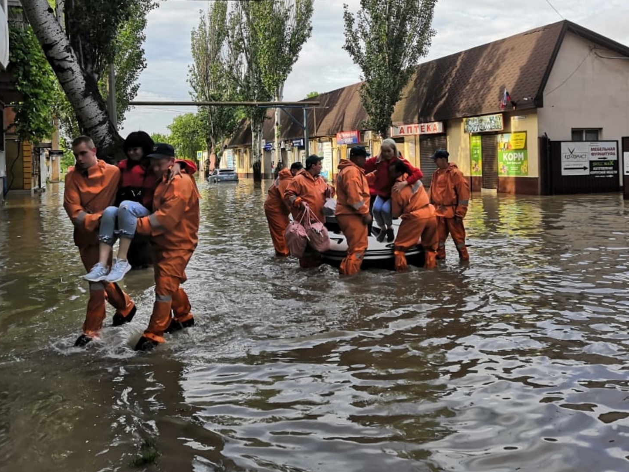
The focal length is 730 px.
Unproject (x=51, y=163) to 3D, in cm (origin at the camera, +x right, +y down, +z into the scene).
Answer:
(-2277, -629, 6260)

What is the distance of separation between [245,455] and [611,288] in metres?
5.64

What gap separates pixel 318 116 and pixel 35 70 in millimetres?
29116

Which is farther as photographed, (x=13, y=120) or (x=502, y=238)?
(x=13, y=120)

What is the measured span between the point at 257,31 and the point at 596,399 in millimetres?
43870

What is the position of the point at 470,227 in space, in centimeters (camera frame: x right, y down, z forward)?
(332, -19, 1570)

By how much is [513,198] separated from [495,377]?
2173 centimetres

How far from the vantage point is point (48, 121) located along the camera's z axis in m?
23.4

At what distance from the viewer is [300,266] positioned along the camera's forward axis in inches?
410

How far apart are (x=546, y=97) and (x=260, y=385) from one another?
81.4ft

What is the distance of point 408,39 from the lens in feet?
112

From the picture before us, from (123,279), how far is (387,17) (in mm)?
26783

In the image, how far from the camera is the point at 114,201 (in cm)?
621

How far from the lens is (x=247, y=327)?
21.4ft

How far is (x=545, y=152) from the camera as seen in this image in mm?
26498

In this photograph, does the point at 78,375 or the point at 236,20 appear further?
the point at 236,20

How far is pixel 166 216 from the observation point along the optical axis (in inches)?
225

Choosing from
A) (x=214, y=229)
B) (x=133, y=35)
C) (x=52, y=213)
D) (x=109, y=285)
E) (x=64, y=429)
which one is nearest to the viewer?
(x=64, y=429)

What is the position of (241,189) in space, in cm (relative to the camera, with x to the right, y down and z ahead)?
(-404, -258, 4037)

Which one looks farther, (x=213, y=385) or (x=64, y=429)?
(x=213, y=385)

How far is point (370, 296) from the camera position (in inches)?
314

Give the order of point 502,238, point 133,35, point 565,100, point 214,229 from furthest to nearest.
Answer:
1. point 133,35
2. point 565,100
3. point 214,229
4. point 502,238

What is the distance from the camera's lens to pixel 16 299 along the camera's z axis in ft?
26.1
